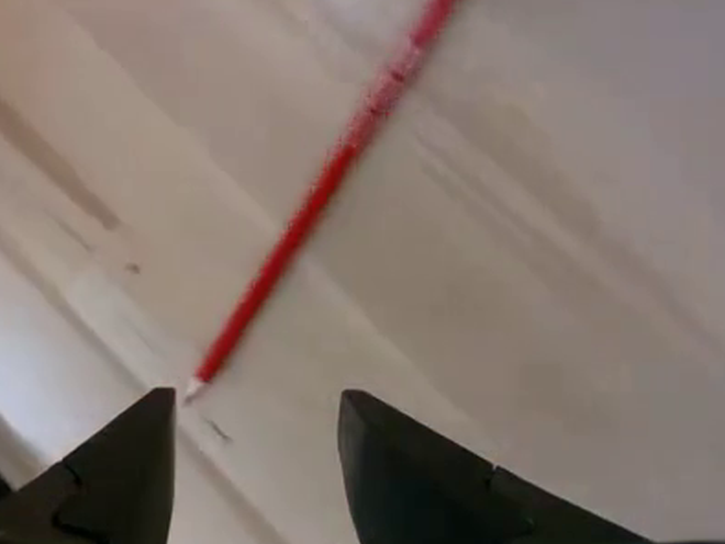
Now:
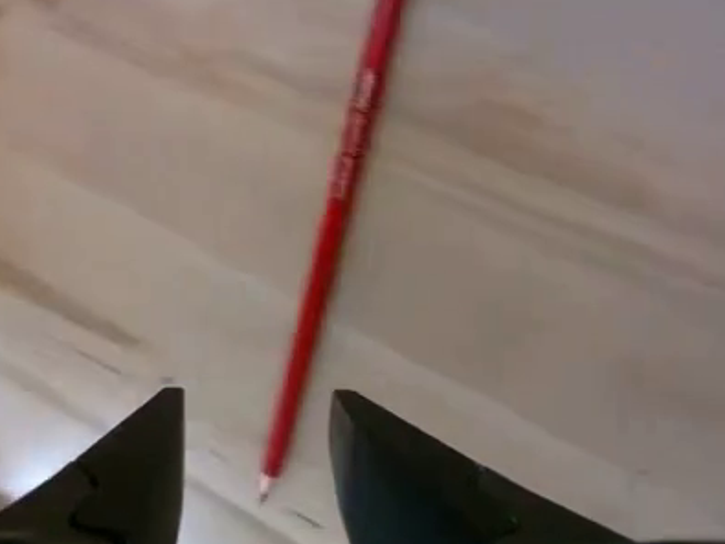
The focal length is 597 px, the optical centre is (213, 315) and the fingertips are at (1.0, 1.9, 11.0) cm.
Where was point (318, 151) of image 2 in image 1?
[343, 96]
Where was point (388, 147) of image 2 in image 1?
[405, 115]
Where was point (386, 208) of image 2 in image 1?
[385, 167]
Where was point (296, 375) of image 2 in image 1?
[255, 298]
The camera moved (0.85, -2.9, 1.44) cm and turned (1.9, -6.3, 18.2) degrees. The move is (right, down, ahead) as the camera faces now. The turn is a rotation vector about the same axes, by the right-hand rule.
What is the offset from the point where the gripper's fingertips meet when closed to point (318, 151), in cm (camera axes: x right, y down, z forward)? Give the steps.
In image 1: (343, 96)
Lens distortion: small
With the camera's turn undone = (343, 96) rotated by (-1.9, 6.3, -18.2) degrees = (337, 73)
Shift in y = 73 − 151 = -78 px
Pixels from centre = 73 − 315 = -242 px
Depth = (focal length × move down − pixels from centre × move ahead) ÷ shift = (597 × (-2.9) − (-242) × 1.44) ÷ (-78) = (-1731.3 − (-348.48)) ÷ (-78) = -1382.82 ÷ (-78) = 17.7 cm
Right of the camera = (x − centre x) × depth ÷ focal length = (318 − 213) × 17.7 ÷ 597 = 3.1 cm
Down from the camera = (y − centre y) × depth ÷ focal length = (151 − 315) × 17.7 ÷ 597 = -4.9 cm
From the fingertips = (right, down, depth) − fingertips = (3.1, -4.9, 17.7) − (1.0, 1.9, 11.0) = (2.1, -6.8, 6.7) cm
Between the fingers? no
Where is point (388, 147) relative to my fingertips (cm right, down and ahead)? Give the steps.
In image 1: (405, 115)
Lens distortion: small
With the camera's turn undone = (405, 115) rotated by (-1.9, 6.3, -18.2) degrees = (404, 68)
Shift in y = 68 − 147 = -79 px
Pixels from centre = 68 − 315 = -247 px
Depth = (focal length × move down − pixels from centre × move ahead) ÷ shift = (597 × (-2.9) − (-247) × 1.44) ÷ (-79) = (-1731.3 − (-355.68)) ÷ (-79) = -1375.62 ÷ (-79) = 17.4 cm
Right of the camera = (x − centre x) × depth ÷ focal length = (388 − 213) × 17.4 ÷ 597 = 5.1 cm
Down from the camera = (y − centre y) × depth ÷ focal length = (147 − 315) × 17.4 ÷ 597 = -4.9 cm
From the fingertips = (right, down, depth) − fingertips = (5.1, -4.9, 17.4) − (1.0, 1.9, 11.0) = (4.1, -6.8, 6.4) cm
Between the fingers? no
